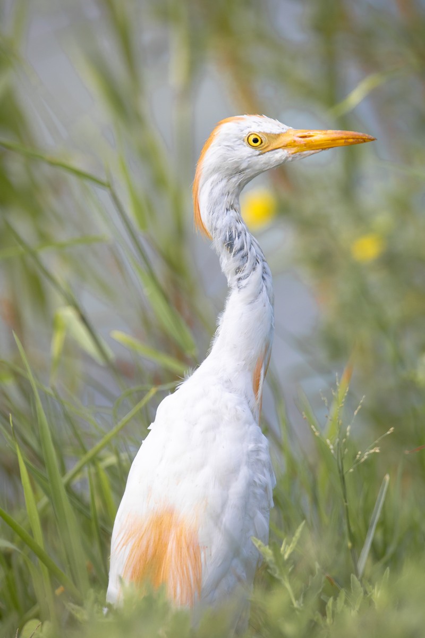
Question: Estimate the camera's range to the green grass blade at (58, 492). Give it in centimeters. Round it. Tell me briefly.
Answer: From the viewpoint of this photo, the green grass blade at (58, 492) is 62 centimeters away.

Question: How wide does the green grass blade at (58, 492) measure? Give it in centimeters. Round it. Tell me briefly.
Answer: The width across the green grass blade at (58, 492) works out to 1 centimeter.

